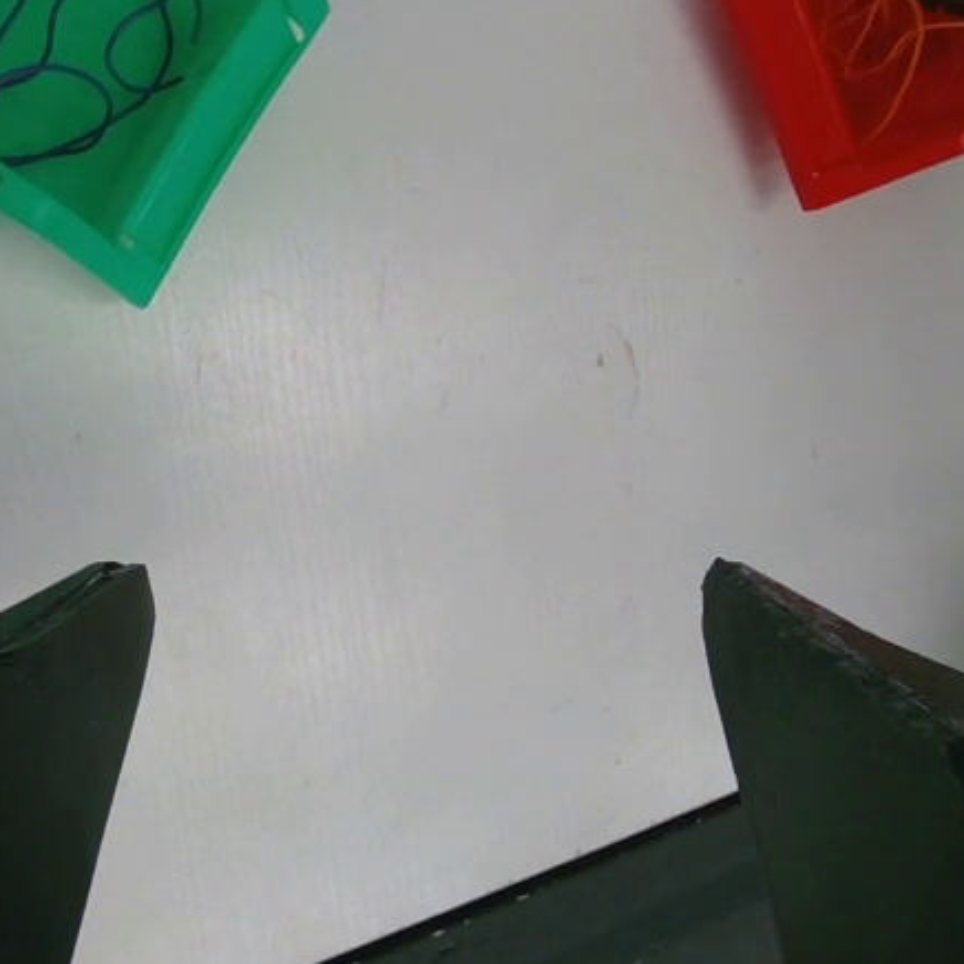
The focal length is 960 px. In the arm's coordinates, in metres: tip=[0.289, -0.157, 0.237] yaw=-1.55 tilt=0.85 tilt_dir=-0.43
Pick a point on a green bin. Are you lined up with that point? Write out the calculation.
Green bin: pixel (213, 135)
Going straight down, the gripper lands at: (160, 445)
Error right in the image ≈ 0.012 m
Error up in the image ≈ 0.102 m
Image right, in the arm's axes = (cos(yaw), sin(yaw)) = (cos(-1.55), sin(-1.55)) = (0.021, -1.000)
Image up, in the arm's axes = (-sin(yaw), cos(yaw)) = (1.000, 0.021)
Move = error right · image right + error up · image up = 0.012 · (0.021, -1.000) + 0.102 · (1.000, 0.021) = (0.102, -0.010) m
New position = tip + move = (0.289, -0.157) + (0.102, -0.010) = (0.391, -0.167) m
Length of the move = √(0.102² + (-0.010)²) = 0.102 m
Lined up (within 0.02 m)? 0.102 ≥ 0.02, so no
